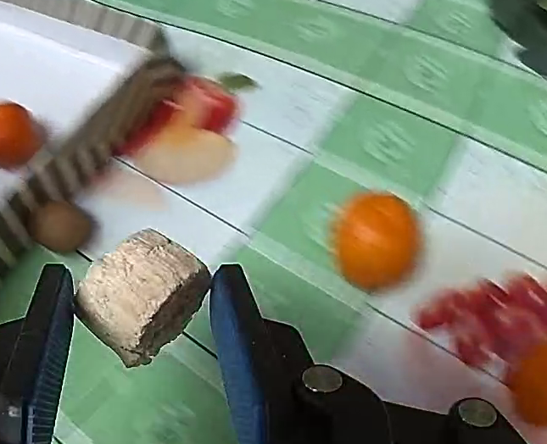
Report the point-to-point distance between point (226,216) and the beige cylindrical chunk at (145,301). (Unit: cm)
11.1
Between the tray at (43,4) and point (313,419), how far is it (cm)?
28.1
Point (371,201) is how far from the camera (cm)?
18.3
